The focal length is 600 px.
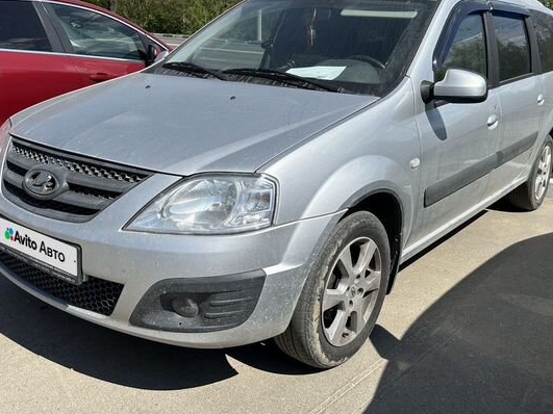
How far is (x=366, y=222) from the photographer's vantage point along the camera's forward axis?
264 centimetres

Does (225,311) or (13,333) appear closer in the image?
(225,311)

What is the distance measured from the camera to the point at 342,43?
323 centimetres

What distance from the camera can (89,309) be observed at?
2.40 meters

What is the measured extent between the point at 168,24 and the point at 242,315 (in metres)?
45.2

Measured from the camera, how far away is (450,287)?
3.68 m

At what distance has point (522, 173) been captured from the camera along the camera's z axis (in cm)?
462

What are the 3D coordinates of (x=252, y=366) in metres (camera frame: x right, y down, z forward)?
(-0.11, 0.73, 2.79)

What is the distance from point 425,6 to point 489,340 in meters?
1.80

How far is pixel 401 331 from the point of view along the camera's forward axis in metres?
3.15

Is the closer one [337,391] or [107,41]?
[337,391]

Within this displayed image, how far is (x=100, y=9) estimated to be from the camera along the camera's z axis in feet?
17.5

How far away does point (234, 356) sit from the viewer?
2.86 metres

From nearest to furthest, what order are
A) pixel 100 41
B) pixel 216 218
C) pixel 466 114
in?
1. pixel 216 218
2. pixel 466 114
3. pixel 100 41

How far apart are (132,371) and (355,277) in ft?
3.53

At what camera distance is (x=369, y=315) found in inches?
115

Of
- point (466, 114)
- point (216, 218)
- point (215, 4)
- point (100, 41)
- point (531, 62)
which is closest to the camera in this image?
point (216, 218)

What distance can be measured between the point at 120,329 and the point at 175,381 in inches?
18.2

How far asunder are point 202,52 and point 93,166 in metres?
1.55

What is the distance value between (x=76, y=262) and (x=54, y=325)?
0.87 metres

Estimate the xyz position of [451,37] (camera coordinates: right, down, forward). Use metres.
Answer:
(0.96, -0.93, 3.29)

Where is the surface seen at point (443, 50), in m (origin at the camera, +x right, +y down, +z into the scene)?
(0.89, -0.84, 3.20)

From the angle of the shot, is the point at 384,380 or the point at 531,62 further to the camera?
the point at 531,62
